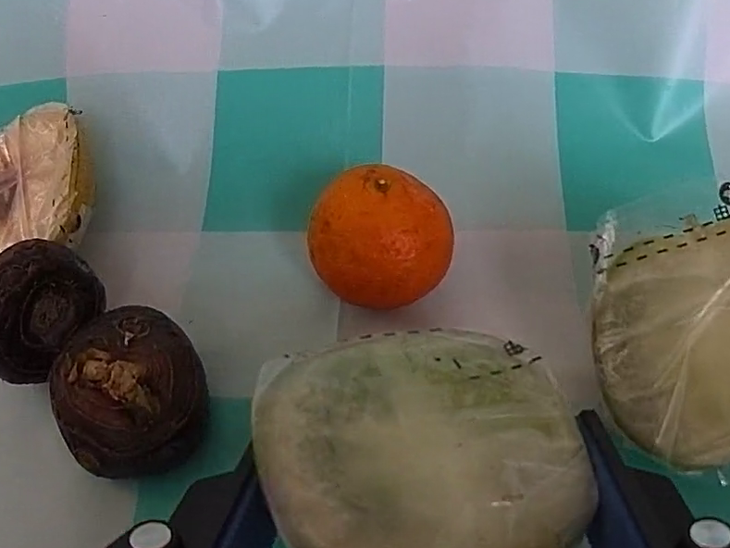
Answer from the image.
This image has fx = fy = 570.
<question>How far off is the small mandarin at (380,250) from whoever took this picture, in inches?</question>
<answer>5.5 in</answer>
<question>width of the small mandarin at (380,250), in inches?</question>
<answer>1.5 in</answer>
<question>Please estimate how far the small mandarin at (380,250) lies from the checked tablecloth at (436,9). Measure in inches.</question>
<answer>3.7 in</answer>
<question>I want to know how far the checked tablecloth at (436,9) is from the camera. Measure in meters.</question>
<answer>0.179 m</answer>
